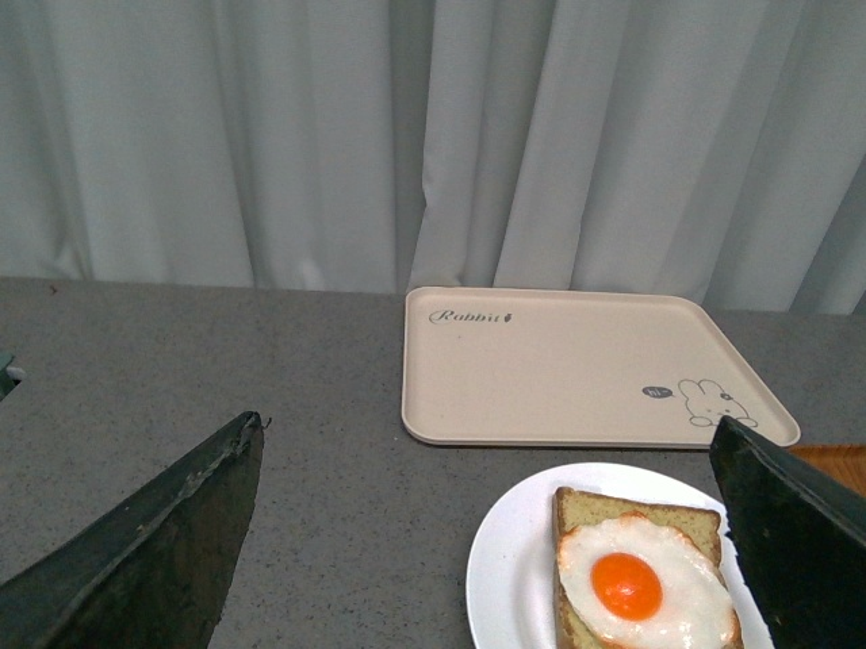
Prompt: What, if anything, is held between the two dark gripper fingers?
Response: Nothing

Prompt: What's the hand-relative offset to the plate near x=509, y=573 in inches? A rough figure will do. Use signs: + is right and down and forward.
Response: [+2, +10, +6]

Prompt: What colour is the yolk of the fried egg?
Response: The yolk is orange.

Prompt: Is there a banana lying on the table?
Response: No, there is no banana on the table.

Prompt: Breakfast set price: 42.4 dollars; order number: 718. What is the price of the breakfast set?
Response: 42.4 dollars

